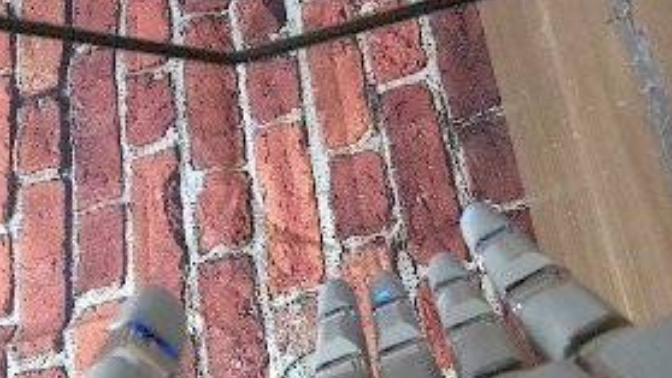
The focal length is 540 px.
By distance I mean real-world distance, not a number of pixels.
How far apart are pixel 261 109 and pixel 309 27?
103mm

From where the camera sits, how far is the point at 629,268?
0.278 metres

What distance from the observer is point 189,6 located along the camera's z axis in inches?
26.48

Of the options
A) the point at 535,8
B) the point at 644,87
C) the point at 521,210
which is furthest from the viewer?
the point at 521,210

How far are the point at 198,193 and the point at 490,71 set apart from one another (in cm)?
31.8

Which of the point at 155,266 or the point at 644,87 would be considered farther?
the point at 155,266

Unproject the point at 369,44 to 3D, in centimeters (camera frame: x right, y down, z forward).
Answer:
(3.7, -13.8, 60.1)

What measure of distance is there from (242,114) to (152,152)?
0.342ft

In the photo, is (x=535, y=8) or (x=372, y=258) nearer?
(x=535, y=8)

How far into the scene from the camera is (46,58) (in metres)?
0.674

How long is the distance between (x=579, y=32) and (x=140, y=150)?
0.456 meters

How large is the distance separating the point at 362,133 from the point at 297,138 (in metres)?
0.069

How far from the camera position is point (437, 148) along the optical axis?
0.535 metres

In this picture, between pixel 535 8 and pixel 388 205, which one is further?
pixel 388 205

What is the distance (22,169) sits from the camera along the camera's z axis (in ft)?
2.048

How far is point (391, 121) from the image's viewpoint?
55.8 cm

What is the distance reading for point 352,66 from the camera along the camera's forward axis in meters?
0.595

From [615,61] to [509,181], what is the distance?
24.9 centimetres

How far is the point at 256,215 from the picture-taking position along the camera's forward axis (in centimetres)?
54.7

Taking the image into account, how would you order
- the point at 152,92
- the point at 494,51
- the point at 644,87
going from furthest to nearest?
the point at 152,92 → the point at 494,51 → the point at 644,87

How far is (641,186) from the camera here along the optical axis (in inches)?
9.91

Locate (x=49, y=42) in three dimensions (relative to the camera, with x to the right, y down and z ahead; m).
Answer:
(-0.346, -0.158, 0.683)

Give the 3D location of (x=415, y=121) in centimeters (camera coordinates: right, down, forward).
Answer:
(8.0, -5.9, 55.2)
